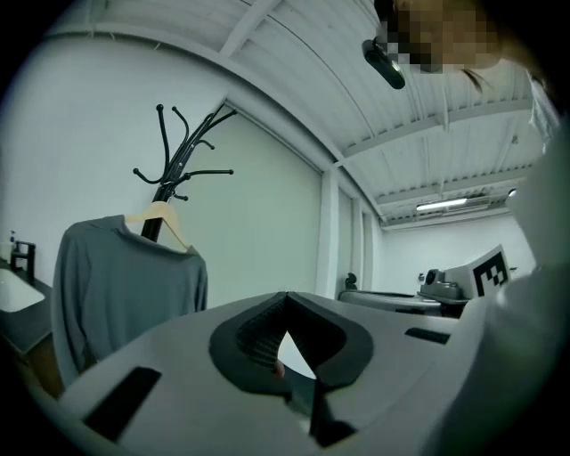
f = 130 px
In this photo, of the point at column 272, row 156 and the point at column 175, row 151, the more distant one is the point at column 272, row 156.
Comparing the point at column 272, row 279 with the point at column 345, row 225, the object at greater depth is the point at column 345, row 225.
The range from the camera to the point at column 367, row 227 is 2.81 meters.
